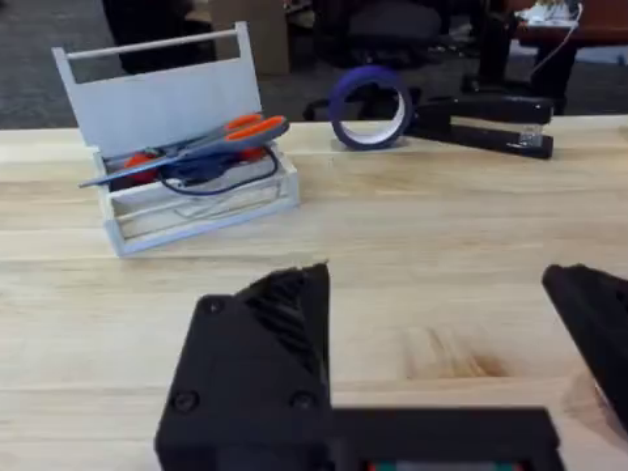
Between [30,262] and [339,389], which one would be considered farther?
[30,262]

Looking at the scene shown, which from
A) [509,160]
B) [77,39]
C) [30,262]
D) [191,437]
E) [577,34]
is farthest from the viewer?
[77,39]

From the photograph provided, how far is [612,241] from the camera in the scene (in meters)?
0.44

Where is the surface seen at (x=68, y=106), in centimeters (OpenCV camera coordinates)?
(-151.8, -79.8, 301.5)

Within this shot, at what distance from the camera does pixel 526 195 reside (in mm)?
499

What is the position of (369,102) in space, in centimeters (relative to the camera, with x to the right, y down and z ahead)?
(30.0, -71.2, 255.5)

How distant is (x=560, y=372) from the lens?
0.33m

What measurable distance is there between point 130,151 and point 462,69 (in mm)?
3164

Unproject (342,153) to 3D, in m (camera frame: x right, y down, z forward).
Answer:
(0.035, -0.100, 0.585)

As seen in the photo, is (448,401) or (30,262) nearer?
(448,401)

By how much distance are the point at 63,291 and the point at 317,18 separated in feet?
6.72

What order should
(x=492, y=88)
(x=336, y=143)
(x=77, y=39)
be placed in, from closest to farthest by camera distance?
(x=336, y=143), (x=492, y=88), (x=77, y=39)

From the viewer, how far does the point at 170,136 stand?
515mm

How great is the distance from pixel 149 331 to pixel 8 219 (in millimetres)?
246

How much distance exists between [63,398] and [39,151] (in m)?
0.40

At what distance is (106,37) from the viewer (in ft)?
13.40

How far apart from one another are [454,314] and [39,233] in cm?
40.5

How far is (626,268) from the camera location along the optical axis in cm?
40.9

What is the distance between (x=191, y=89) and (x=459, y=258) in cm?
32.2

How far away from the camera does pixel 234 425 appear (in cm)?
9.7

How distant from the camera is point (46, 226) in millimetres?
492

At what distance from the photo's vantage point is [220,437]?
0.10m

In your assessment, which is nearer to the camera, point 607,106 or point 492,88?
point 607,106
